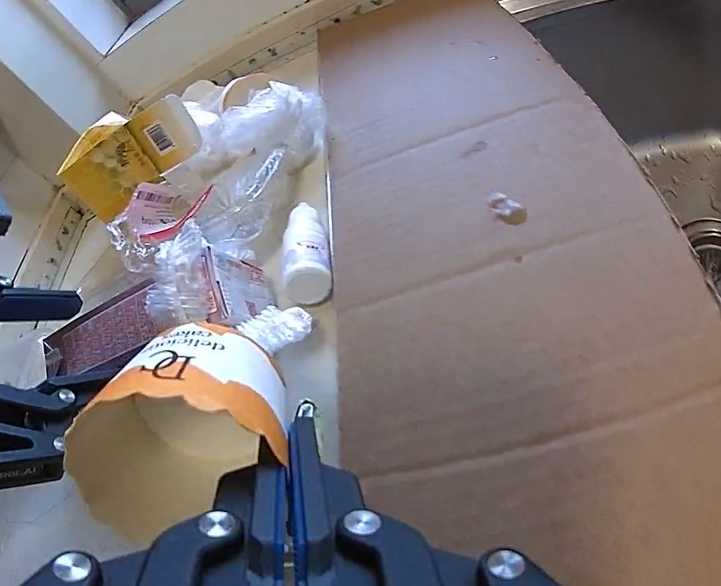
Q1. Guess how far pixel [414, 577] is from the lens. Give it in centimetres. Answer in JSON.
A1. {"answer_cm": 6.3}

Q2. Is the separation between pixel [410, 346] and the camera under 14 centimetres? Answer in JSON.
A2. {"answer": false}

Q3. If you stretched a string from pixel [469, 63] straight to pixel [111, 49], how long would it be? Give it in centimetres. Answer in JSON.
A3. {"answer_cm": 40.8}

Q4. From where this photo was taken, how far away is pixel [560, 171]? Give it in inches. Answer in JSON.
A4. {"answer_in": 8.2}

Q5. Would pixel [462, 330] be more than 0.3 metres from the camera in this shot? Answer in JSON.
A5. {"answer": false}

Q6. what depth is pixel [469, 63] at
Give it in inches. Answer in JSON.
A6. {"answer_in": 11.4}

